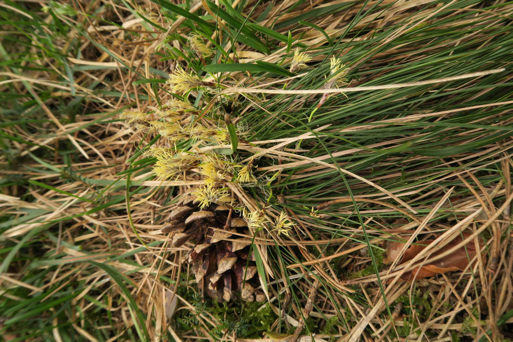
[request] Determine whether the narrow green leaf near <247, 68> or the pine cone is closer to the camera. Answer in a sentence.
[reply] The narrow green leaf is the nearer one.
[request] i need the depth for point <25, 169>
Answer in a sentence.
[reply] The camera is 19.5cm from point <25, 169>.
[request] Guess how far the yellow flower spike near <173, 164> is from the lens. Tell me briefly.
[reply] 12.0cm or so.
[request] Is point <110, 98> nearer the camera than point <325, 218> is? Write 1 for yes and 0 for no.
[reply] 0
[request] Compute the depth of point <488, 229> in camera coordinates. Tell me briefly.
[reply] About 13.7cm from the camera.
